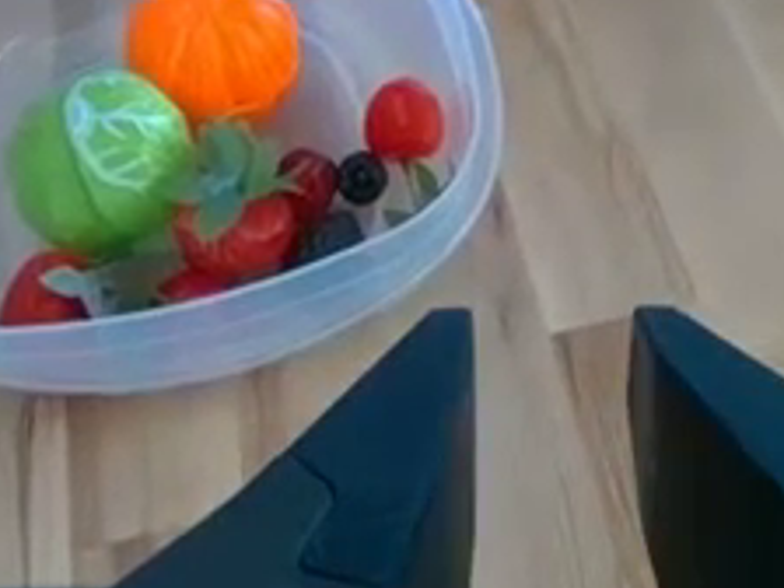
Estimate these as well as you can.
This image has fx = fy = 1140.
In the real world, how wide is the green fruit at pixel (x=99, y=145)? No need to be exact.
Answer: 5 cm.
Distance of the green fruit at pixel (x=99, y=145) from the lens? No need to be exact.
Answer: 29 cm.
